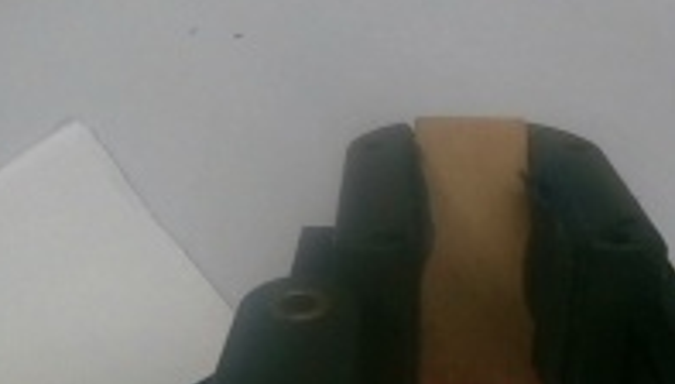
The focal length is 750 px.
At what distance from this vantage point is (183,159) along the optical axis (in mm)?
236

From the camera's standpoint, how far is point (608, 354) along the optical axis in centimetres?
7.7

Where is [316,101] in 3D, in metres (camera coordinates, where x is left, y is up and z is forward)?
(0.006, 0.030, 0.243)

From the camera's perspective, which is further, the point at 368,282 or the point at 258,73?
the point at 258,73

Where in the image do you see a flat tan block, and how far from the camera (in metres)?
(471, 262), 0.096 metres

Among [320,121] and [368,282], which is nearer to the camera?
[368,282]

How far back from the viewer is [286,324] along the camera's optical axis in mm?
72

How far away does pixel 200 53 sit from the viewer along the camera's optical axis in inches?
10.12

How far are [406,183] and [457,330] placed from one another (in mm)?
20

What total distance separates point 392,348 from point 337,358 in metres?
0.014

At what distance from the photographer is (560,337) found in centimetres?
8.1

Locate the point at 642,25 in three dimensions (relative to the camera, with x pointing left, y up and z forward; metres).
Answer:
(-0.107, 0.058, 0.249)

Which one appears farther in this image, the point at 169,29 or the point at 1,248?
the point at 169,29

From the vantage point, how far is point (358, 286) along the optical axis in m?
0.079

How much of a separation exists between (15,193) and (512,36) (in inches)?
6.57

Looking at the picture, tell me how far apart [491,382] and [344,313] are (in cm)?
3.0

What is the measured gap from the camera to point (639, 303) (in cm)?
7.5

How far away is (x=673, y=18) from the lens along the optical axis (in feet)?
0.821
